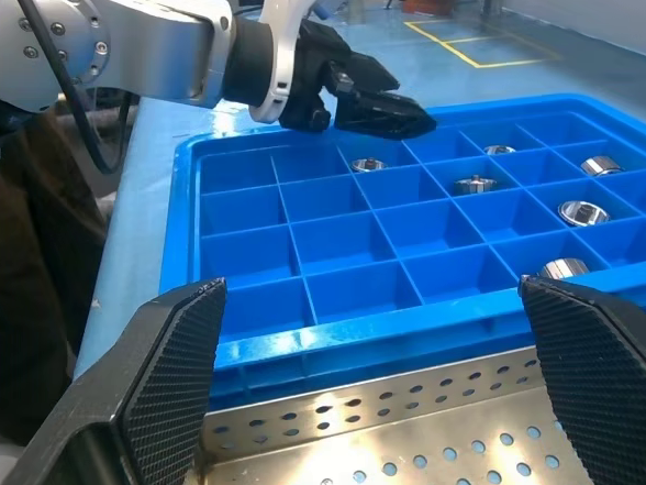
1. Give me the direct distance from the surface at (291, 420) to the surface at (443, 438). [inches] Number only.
2.8
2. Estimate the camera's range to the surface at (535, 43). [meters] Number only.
0.757
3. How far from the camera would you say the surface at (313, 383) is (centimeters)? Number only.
18.5
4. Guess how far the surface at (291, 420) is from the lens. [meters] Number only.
0.187
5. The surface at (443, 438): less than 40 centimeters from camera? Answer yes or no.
Yes
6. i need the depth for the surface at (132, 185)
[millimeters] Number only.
415
